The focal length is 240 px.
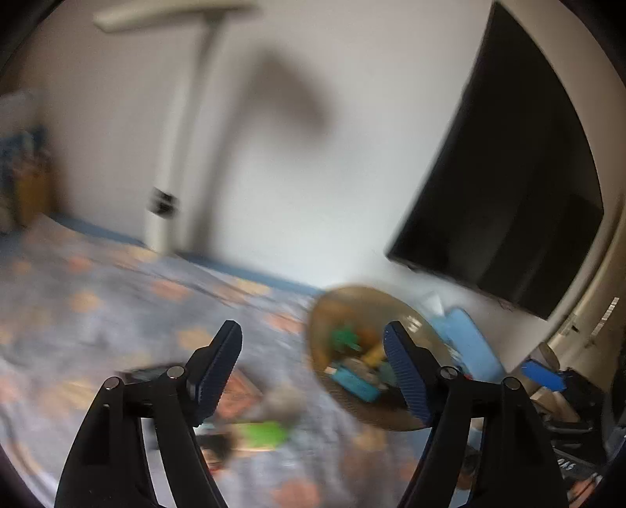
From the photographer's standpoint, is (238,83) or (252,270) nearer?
(238,83)

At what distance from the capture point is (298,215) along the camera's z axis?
0.405m

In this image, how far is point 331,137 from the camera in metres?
0.335

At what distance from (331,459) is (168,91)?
0.562 metres

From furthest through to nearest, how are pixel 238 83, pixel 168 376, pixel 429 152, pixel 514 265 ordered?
pixel 514 265 > pixel 429 152 > pixel 238 83 > pixel 168 376

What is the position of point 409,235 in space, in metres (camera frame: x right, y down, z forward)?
(0.145, -0.038, 0.328)

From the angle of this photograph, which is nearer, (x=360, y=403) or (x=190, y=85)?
(x=190, y=85)

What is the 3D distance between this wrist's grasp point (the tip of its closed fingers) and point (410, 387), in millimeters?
68

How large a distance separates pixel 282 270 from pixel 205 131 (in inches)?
11.38

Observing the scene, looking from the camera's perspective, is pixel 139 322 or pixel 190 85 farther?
pixel 139 322

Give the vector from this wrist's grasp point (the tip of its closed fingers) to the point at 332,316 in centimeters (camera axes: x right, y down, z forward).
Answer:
(3.8, 5.7, 25.9)

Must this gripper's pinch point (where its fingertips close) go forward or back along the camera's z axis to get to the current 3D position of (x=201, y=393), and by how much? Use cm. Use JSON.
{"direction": "back", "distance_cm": 6.8}

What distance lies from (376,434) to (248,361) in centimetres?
20.4

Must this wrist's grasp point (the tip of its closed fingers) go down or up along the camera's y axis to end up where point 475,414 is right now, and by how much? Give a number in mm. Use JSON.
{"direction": "down", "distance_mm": 17}

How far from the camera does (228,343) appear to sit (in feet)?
0.295

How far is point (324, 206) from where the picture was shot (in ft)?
1.309

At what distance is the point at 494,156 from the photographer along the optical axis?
25.7 centimetres

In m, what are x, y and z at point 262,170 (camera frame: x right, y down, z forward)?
(-0.075, -0.143, 0.356)

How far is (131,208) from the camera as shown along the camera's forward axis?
0.352 meters

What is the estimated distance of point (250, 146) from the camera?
33.3 centimetres

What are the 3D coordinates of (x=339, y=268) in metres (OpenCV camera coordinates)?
(0.057, 0.015, 0.470)

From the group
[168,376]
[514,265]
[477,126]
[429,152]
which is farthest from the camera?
[514,265]

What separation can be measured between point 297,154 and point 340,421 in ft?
1.278

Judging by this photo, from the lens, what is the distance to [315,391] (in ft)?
0.953

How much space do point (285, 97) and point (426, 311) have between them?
0.488m

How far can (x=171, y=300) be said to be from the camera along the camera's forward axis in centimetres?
30.3

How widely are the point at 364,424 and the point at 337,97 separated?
47.1cm
